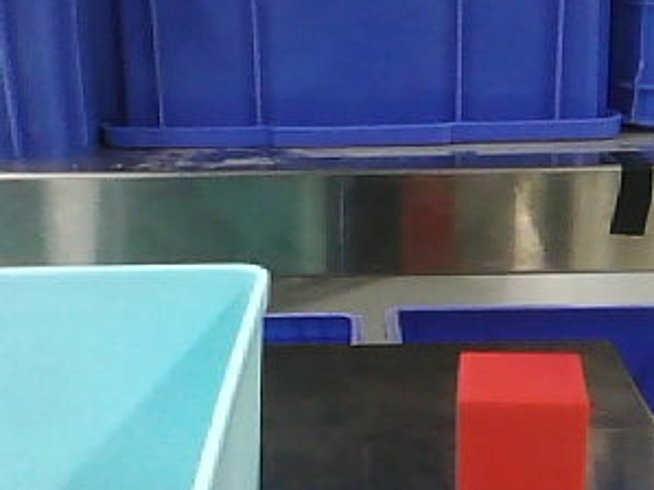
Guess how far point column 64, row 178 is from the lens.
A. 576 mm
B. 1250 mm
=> A
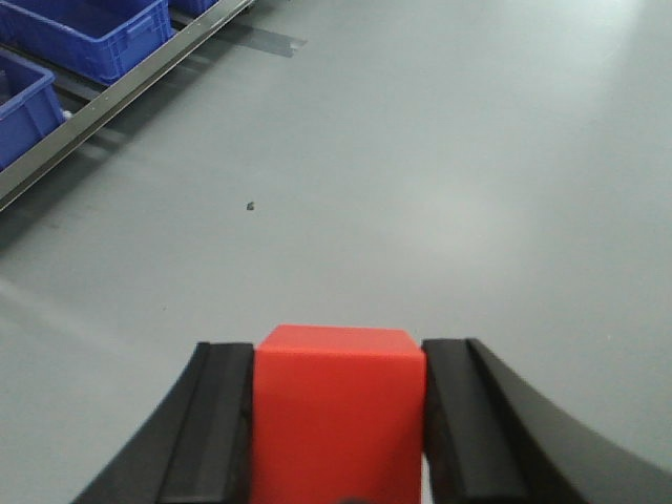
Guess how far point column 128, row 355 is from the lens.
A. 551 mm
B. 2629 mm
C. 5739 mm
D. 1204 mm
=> D
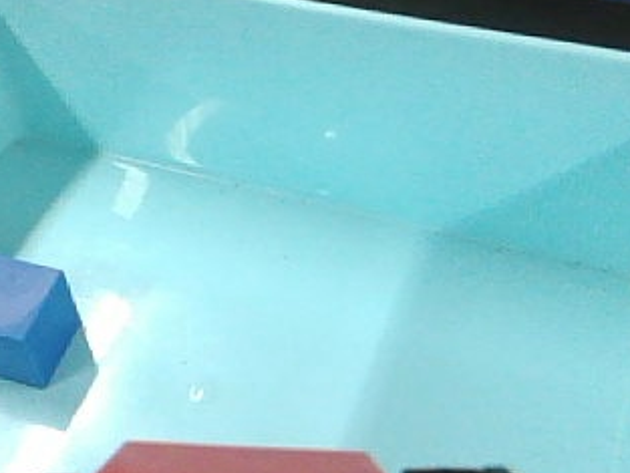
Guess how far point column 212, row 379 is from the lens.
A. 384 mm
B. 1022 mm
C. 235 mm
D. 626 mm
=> A
